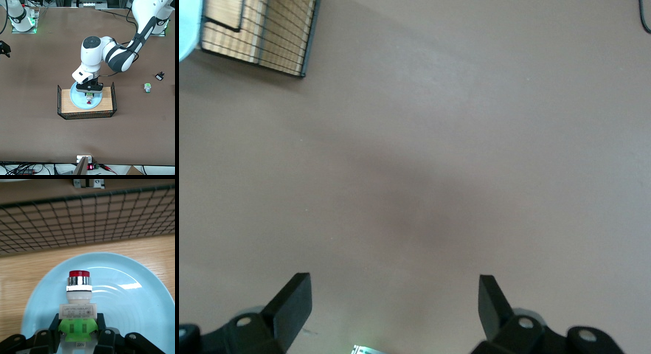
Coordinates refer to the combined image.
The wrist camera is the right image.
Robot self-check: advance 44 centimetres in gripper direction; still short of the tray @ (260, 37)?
No.
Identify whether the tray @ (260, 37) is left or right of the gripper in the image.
Left.
